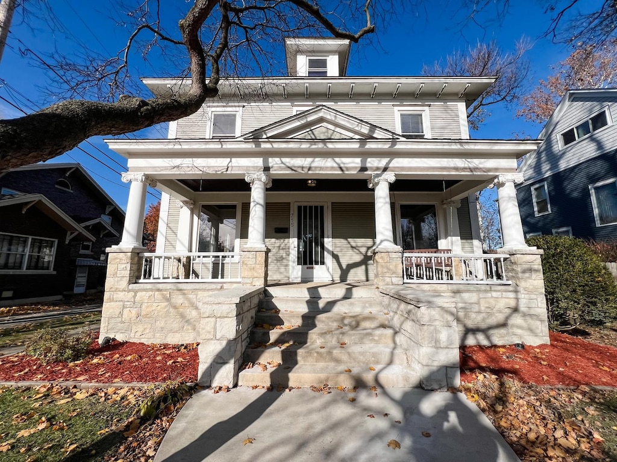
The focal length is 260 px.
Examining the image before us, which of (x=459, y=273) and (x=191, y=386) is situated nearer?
(x=191, y=386)

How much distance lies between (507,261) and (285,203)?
579 cm

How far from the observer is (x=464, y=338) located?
5082 mm

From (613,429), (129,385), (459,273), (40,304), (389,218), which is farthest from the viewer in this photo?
(40,304)

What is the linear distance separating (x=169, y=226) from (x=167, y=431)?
6.60 metres

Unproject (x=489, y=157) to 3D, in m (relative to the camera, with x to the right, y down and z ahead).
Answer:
(4.21, -1.71, 6.09)

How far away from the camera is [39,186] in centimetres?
1285

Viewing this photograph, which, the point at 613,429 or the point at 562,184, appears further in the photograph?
the point at 562,184

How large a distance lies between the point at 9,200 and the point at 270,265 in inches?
399

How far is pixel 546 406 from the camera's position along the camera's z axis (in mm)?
2951

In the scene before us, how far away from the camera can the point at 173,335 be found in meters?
5.30

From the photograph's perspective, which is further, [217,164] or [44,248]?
[44,248]

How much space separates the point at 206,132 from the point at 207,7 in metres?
5.52

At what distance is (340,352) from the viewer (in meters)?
3.64

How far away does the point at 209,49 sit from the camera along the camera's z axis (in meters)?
4.93

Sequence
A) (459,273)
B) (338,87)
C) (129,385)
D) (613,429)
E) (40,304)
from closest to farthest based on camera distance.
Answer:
(613,429)
(129,385)
(459,273)
(338,87)
(40,304)

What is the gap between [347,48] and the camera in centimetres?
984

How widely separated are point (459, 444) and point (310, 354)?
1860mm

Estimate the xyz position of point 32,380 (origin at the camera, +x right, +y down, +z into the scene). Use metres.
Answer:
(-3.77, 2.05, 3.59)

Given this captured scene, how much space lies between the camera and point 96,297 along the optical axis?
1316cm

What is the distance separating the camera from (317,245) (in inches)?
314

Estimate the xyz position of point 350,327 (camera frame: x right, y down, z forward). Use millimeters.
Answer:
(690, 1592, 4316)

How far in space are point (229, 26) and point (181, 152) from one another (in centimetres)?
272
